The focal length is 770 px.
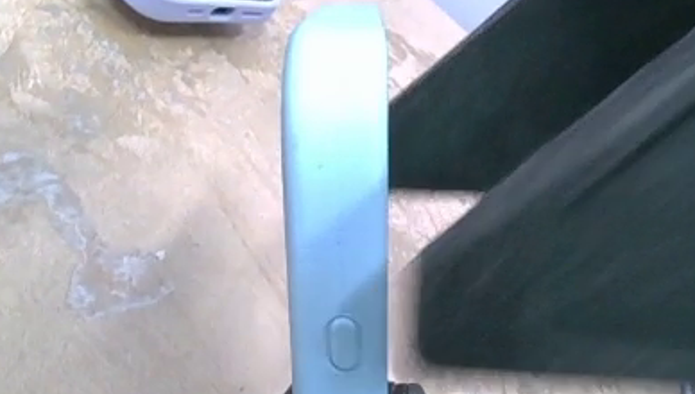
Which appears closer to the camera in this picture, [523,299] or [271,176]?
[523,299]

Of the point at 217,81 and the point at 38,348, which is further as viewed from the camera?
the point at 217,81

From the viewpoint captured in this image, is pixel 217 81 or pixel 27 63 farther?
pixel 217 81

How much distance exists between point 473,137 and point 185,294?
105 millimetres

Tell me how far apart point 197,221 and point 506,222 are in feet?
0.62

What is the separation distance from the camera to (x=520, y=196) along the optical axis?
7.1cm

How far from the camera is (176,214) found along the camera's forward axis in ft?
0.81

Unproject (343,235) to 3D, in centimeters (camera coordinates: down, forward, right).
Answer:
(0.5, 8.9, 0.0)

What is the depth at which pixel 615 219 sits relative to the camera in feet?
0.23

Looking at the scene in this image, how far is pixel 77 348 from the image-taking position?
0.20 metres

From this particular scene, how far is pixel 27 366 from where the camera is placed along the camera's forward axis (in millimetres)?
184

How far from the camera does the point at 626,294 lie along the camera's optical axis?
71mm

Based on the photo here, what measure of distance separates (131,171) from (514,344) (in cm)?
19.4

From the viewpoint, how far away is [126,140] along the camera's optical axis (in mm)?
254

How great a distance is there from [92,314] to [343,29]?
0.14m

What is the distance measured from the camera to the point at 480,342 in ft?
0.24

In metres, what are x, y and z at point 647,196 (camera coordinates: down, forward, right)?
(0.000, 0.070, 0.028)

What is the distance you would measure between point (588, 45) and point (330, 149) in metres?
0.09

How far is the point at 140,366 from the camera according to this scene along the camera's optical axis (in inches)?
7.96

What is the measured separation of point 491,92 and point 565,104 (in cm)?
1.6

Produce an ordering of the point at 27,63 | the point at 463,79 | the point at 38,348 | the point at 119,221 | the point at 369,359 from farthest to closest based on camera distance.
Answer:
the point at 27,63
the point at 119,221
the point at 38,348
the point at 463,79
the point at 369,359

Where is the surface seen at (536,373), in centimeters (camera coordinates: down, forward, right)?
(1.7, 7.3, 1.8)

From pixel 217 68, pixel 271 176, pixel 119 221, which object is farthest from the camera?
pixel 217 68
